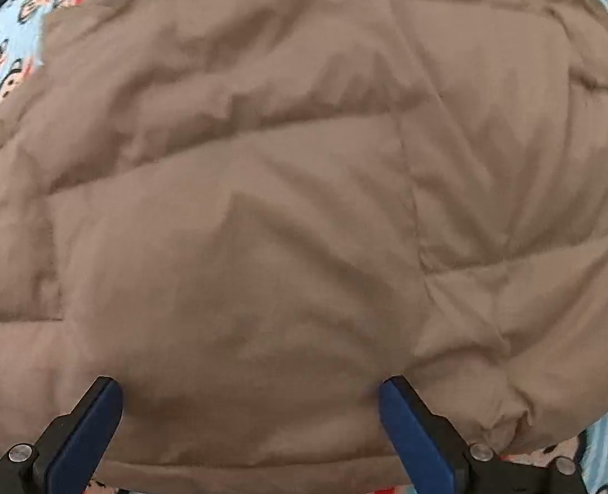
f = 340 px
Prompt: Let me know the depth of the surface at (329,266).
A) 22.8 cm
B) 11.5 cm
Response: B) 11.5 cm

Prompt: Say how far the surface at (310,295) is from the surface at (334,440).
A) 2.4 cm
B) 5.9 cm
C) 3.7 cm
Response: B) 5.9 cm

Prompt: Tell me how far it is between the surface at (182,342) and the surface at (289,240).
A) 5.3 cm
B) 9.1 cm
C) 3.1 cm
D) 1.8 cm
Response: A) 5.3 cm

Prompt: Along the viewing direction, how far away is the surface at (182,342)?
A) 4.8 cm
B) 11.4 cm
C) 7.4 cm
Response: B) 11.4 cm

Prompt: distance camera the surface at (334,440)
A) 21.7 cm
B) 11.7 cm
Response: B) 11.7 cm

Prompt: Work out how far the surface at (271,180) is from the surface at (310,305).
A) 6.5 cm
B) 4.4 cm
Response: B) 4.4 cm

Prompt: Looking at this photo, what's the depth of the surface at (289,240)?
A) 44.5 cm
B) 22.5 cm
C) 11.4 cm
Response: C) 11.4 cm

